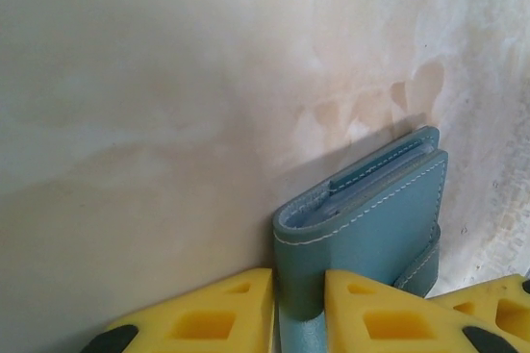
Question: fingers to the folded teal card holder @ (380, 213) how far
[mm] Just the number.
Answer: 29

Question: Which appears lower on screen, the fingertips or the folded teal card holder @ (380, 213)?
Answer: the fingertips

